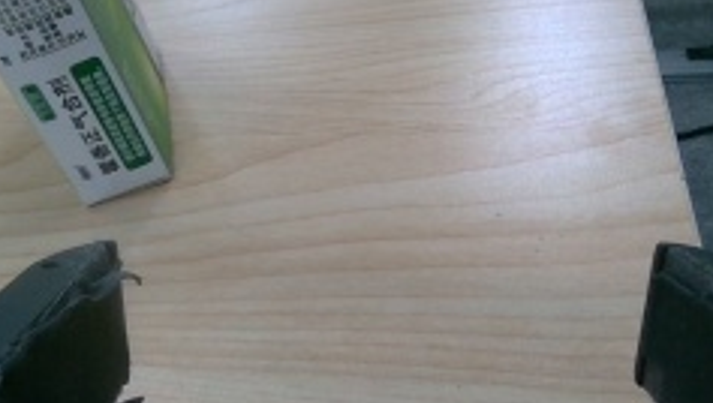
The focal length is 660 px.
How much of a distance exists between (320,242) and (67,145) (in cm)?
7.6

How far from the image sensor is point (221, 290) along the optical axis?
0.530 feet

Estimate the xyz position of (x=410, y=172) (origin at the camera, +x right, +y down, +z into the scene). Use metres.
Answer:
(0.015, -0.008, 0.184)

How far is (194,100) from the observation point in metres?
0.228

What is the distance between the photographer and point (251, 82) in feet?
0.757

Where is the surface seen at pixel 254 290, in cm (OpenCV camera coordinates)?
(-2.5, 2.2, 16.0)

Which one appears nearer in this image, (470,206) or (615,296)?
(615,296)

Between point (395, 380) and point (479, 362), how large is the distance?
0.059 feet

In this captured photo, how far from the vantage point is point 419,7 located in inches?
9.89

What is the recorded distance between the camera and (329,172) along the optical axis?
0.621 feet

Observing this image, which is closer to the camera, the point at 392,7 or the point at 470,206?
the point at 470,206

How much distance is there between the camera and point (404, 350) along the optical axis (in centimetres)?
14.1

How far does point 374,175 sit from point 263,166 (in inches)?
1.36

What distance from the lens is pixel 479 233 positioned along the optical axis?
16.3 cm

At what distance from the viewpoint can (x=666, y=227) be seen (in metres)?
0.156

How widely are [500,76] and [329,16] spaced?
3.12 inches

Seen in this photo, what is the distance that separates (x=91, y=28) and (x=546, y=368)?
0.436 feet

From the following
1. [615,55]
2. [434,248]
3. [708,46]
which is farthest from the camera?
[708,46]

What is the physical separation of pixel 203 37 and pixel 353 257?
139 mm

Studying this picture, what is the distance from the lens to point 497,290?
0.491 ft

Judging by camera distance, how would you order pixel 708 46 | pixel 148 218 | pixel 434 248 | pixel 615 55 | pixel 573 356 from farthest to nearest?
1. pixel 708 46
2. pixel 615 55
3. pixel 148 218
4. pixel 434 248
5. pixel 573 356

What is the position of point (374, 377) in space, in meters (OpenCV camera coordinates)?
(0.004, 0.037, 0.137)
